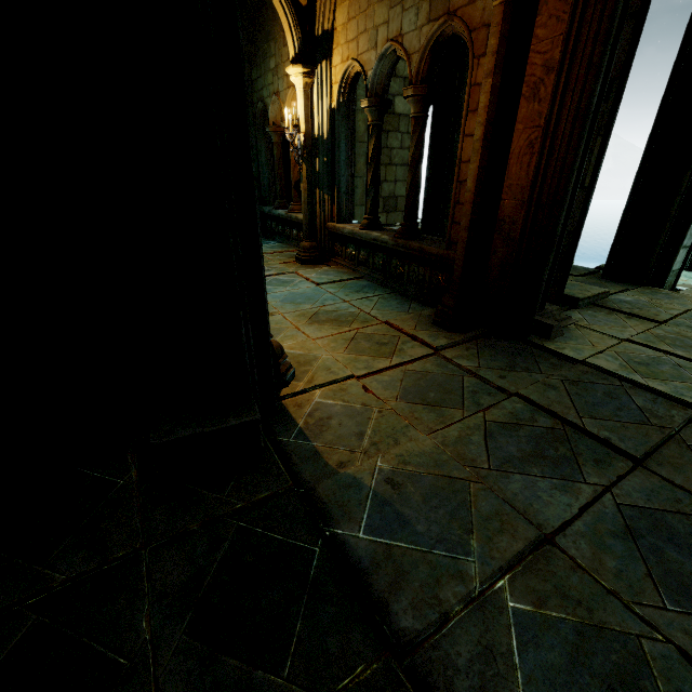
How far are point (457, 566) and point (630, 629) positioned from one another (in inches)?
27.2

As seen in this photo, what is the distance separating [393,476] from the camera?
207 centimetres

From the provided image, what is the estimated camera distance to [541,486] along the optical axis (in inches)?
81.5

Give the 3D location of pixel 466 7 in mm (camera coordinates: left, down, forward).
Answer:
(-1231, -3461, 3533)

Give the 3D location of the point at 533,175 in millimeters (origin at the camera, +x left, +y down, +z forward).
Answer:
(-1712, -1554, 3158)

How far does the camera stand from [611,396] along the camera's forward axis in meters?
2.85

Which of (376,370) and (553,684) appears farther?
(376,370)

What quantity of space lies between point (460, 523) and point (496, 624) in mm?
431

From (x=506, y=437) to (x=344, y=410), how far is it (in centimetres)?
119

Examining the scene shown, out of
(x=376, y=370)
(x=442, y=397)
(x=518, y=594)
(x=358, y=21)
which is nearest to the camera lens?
(x=518, y=594)

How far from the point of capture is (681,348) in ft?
11.7

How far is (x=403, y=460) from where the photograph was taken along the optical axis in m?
2.19

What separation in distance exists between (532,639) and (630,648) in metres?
0.38

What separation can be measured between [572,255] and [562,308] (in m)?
0.69

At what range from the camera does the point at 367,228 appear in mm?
5797

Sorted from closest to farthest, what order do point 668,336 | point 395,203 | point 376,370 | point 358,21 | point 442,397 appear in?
point 442,397, point 376,370, point 668,336, point 358,21, point 395,203

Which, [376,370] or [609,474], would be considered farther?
[376,370]

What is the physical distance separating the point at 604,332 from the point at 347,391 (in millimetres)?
3170

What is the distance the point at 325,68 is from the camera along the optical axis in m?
5.68

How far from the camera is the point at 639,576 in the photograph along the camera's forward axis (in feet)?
5.27

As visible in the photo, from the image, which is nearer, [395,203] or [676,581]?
[676,581]

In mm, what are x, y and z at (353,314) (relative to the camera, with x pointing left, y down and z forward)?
(-93, -420, 4559)

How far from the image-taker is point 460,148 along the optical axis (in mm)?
3938
